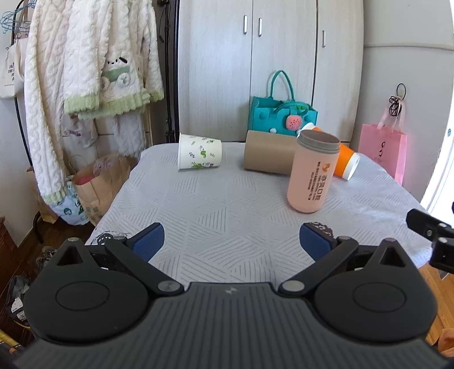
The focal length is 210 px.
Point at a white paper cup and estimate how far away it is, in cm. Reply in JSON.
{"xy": [197, 151], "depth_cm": 38.0}
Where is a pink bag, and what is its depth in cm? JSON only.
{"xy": [382, 142], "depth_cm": 84.3}
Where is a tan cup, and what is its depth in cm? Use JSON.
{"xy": [317, 149], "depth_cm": 24.7}
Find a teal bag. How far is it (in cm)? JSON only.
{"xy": [268, 113], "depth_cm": 83.4}
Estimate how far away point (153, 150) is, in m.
0.471
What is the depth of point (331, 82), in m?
0.997
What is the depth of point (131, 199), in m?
0.307
